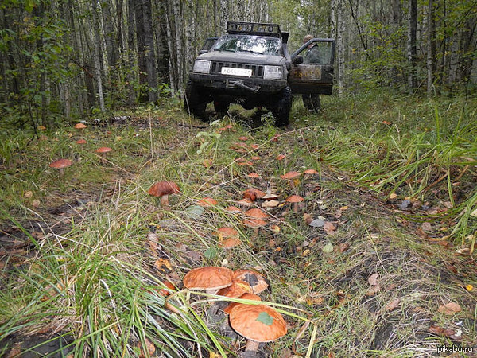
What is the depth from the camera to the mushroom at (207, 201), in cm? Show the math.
Edge pixels: (197, 202), (217, 202)
Physical size parallel to the image plane: about 18.0 cm
Apparent size = 217 - 197 = 20 px
Focal length: about 310 px
Depth = focal length * physical size / apparent size = 310 * 18.0 / 20 = 279.0 cm
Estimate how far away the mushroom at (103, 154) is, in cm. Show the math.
Edge pixels: (109, 147), (103, 160)
Physical size parallel to the image plane: about 19.9 cm
Apparent size = sqrt((109 - 103)^2 + (160 - 147)^2) = 14 px
Depth = focal length * physical size / apparent size = 310 * 19.9 / 14 = 440.6 cm
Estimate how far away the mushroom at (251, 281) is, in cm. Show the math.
Edge pixels: (239, 269), (265, 290)
Physical size parallel to the image plane: about 21.2 cm
Apparent size = sqrt((265 - 239)^2 + (290 - 269)^2) = 33 px
Depth = focal length * physical size / apparent size = 310 * 21.2 / 33 = 199.2 cm
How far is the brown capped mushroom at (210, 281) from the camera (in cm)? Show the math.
Edge pixels: (183, 277), (232, 281)
Physical size parallel to the image plane: about 28.1 cm
Apparent size = sqrt((232 - 183)^2 + (281 - 277)^2) = 49 px
Depth = focal length * physical size / apparent size = 310 * 28.1 / 49 = 177.8 cm
